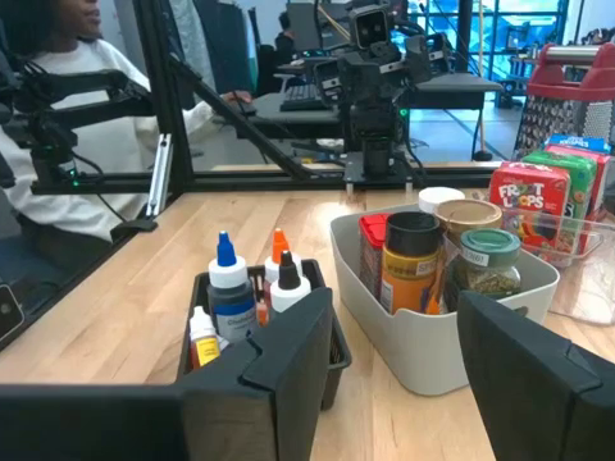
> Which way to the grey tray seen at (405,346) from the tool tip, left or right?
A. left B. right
B.
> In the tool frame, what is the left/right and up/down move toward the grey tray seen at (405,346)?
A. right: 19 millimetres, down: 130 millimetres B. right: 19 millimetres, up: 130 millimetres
A.
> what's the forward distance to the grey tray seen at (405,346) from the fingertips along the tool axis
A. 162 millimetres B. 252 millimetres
A.
